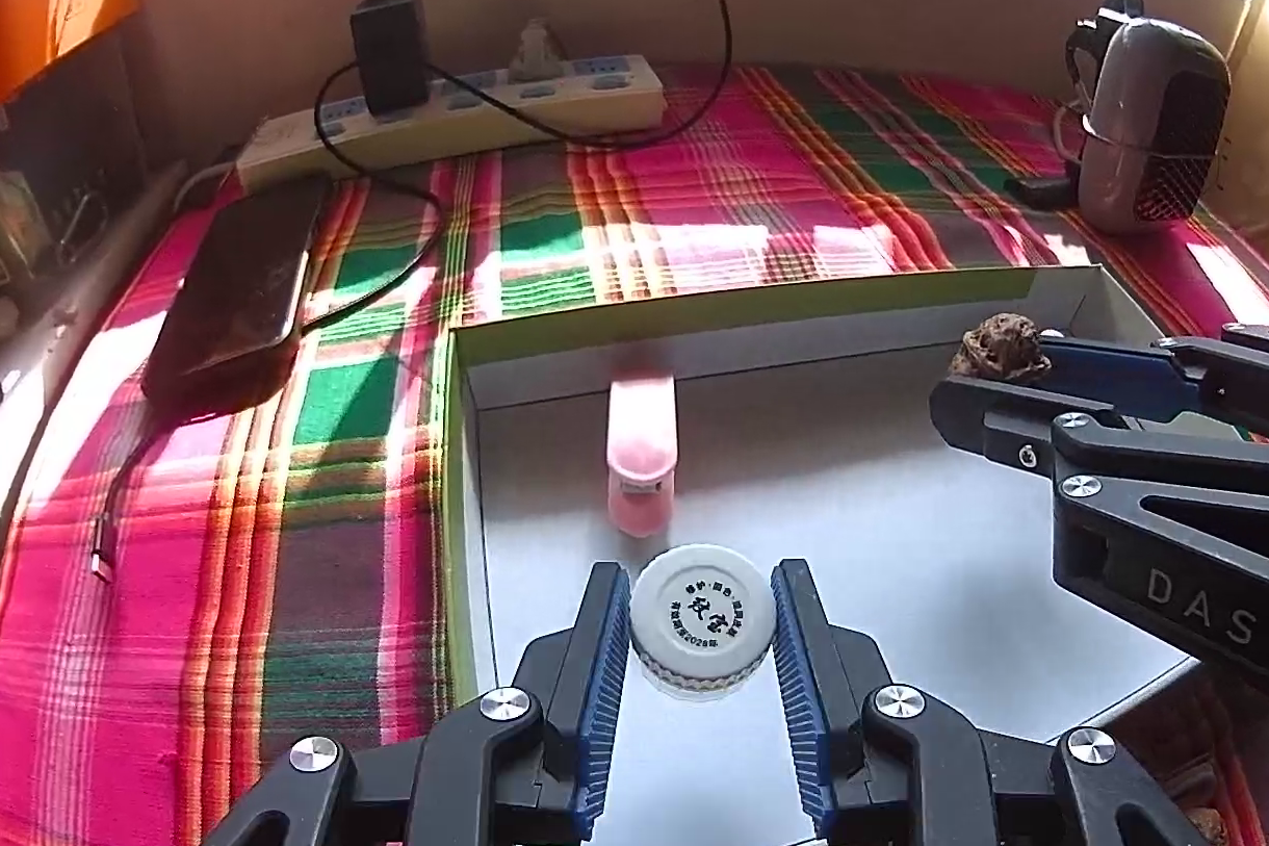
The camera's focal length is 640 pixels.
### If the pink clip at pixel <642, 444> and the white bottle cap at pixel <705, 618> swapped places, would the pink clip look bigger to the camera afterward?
Yes

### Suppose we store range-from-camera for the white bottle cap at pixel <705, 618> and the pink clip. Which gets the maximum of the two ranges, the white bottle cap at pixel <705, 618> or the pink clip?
The pink clip

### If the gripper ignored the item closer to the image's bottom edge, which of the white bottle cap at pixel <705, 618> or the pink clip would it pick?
The pink clip

